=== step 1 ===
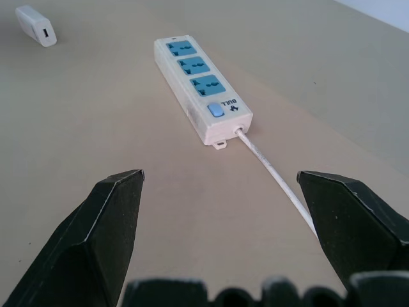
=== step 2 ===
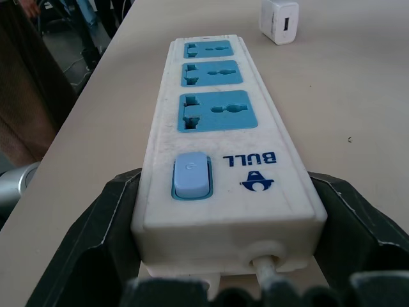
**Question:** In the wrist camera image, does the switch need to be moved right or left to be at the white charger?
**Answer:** Right

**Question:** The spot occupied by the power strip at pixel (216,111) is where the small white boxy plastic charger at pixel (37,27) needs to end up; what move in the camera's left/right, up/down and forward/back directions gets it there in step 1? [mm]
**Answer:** 232 mm right, 125 mm down and 77 mm back

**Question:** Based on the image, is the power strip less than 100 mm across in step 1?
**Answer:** Yes

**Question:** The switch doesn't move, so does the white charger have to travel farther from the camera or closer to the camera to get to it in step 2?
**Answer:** Closer

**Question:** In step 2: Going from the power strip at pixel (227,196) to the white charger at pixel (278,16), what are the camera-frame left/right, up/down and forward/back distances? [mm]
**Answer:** 65 mm right, 140 mm up and 160 mm forward

